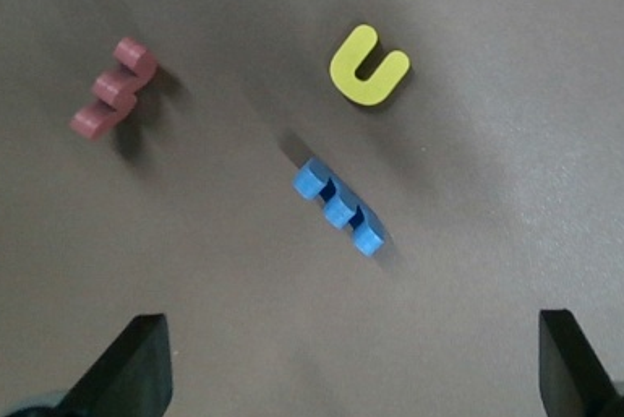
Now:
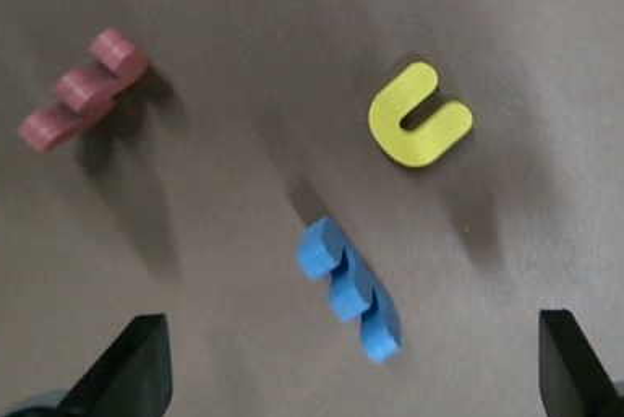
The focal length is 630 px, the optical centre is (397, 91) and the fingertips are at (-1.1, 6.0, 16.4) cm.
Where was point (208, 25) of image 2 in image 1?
[197, 27]
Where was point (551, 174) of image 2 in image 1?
[480, 94]
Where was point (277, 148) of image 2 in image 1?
[267, 112]
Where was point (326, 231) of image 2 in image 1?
[313, 166]
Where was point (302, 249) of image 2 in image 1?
[296, 179]
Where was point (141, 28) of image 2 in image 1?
[148, 38]
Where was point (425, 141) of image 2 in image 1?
[376, 85]
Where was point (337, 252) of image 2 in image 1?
[324, 179]
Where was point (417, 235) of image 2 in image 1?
[385, 159]
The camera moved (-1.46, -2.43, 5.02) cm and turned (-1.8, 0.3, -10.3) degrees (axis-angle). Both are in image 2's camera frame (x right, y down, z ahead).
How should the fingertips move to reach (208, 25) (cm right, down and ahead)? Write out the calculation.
Same point in image 1: (197, 27)
Lens distortion: small
Corrected for the turn = (197, 27) rotated by (1.8, -0.3, 10.3) degrees = (209, -28)
Shift in y = -28 − 25 = -53 px
Pixels from centre = -28 − 91 = -119 px
Depth = (focal length × move down − pixels from centre × move ahead) ÷ shift = (630 × (-2.43) − (-119) × 5.02) ÷ (-53) = (-1530.9 − (-597.38)) ÷ (-53) = -933.52 ÷ (-53) = 17.6 cm
Right of the camera = (x − centre x) × depth ÷ focal length = (208 − 397) × 17.6 ÷ 630 = -5.3 cm
Down from the camera = (y − centre y) × depth ÷ focal length = (25 − 91) × 17.6 ÷ 630 = -1.8 cm
From the fingertips = (right, down, depth) − fingertips = (-5.3, -1.8, 17.6) − (-1.1, 6.0, 16.4) = (-4.2, -7.8, 1.2) cm
Between the fingers? no
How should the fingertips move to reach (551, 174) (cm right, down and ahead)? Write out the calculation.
Same point in image 1: (480, 94)
Lens distortion: small
Corrected for the turn = (480, 94) rotated by (1.8, -0.3, 10.3) degrees = (477, 89)
Shift in y = 89 − 174 = -85 px
Pixels from centre = 89 − 91 = -2 px
Depth = (focal length × move down − pixels from centre × move ahead) ÷ shift = (630 × (-2.43) − (-2) × 5.02) ÷ (-85) = (-1530.9 − (-10.04)) ÷ (-85) = -1520.86 ÷ (-85) = 17.9 cm
Right of the camera = (x − centre x) × depth ÷ focal length = (551 − 397) × 17.9 ÷ 630 = 4.4 cm
Down from the camera = (y − centre y) × depth ÷ focal length = (174 − 91) × 17.9 ÷ 630 = 2.4 cm
From the fingertips = (right, down, depth) − fingertips = (4.4, 2.4, 17.9) − (-1.1, 6.0, 16.4) = (5.5, -3.6, 1.5) cm
Between the fingers? no
